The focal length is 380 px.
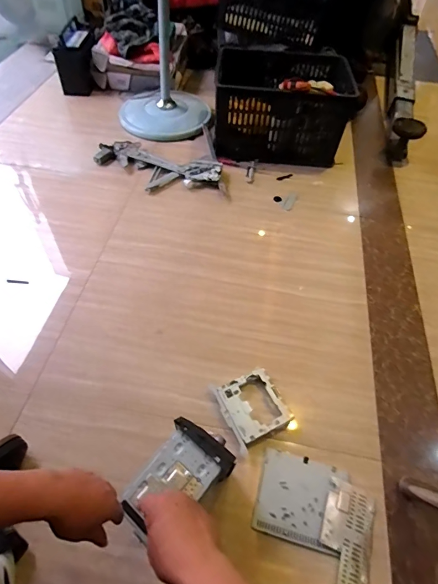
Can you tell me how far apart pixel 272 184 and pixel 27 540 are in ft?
4.112

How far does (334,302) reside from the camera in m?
1.103

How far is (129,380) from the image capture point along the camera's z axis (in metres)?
0.919

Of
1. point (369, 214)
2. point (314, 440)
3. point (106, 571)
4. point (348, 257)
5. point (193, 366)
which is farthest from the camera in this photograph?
point (369, 214)

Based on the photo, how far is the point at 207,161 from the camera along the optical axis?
1.450 metres

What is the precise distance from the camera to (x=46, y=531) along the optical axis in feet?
2.372

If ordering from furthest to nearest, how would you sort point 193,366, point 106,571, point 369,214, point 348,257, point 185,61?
point 185,61 → point 369,214 → point 348,257 → point 193,366 → point 106,571

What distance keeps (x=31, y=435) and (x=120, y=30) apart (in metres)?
1.932

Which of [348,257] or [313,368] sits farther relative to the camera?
[348,257]

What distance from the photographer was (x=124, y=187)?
1.380 meters

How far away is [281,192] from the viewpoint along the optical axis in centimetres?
140.6

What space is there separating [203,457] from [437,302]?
34.27 inches

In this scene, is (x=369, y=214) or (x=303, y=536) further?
(x=369, y=214)

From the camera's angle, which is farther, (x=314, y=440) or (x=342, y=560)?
(x=314, y=440)

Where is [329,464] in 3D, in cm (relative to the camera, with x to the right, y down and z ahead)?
(23.9, 37.1, 83.1)

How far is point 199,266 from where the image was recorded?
45.79 inches

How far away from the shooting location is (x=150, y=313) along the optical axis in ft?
3.413

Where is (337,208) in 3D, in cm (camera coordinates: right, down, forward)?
(42.5, -29.9, 136.1)

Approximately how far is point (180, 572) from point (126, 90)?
2050mm

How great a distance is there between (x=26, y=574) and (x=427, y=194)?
64.08 inches

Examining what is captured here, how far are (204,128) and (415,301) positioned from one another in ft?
3.612

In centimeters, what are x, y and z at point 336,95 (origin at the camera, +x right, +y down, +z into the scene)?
(41.6, -69.7, 133.5)

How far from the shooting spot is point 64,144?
5.355 feet
